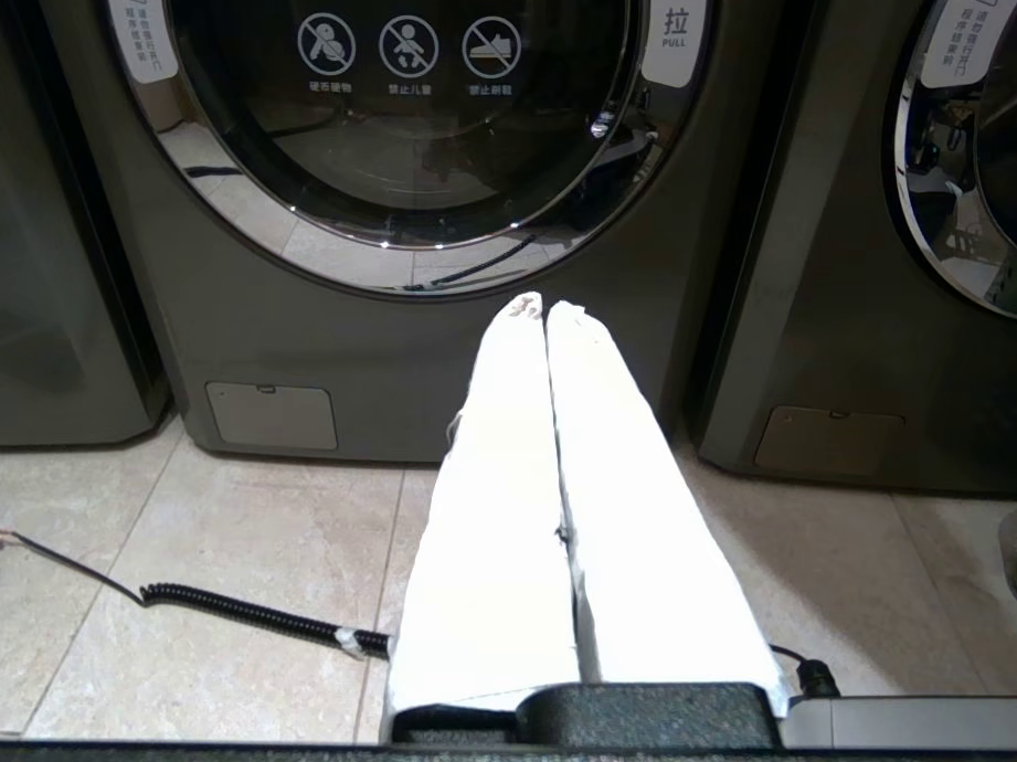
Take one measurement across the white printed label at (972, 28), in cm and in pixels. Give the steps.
Actual span ≈ 5.4 cm
Endpoints: (941, 14), (997, 40)
Span in pixels = √((997 − 941)² + (40 − 14)²) = 62 px
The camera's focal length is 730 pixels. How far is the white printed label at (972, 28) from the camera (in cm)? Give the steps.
Depth = focal length × actual span ÷ span in pixels = 730 × 5.4 ÷ 62 = 63.6 cm
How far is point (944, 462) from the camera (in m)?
0.928
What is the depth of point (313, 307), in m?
0.834
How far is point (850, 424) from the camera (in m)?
0.906
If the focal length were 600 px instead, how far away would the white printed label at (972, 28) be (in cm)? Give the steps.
Depth = focal length × actual span ÷ span in pixels = 600 × 5.4 ÷ 62 = 52.3 cm
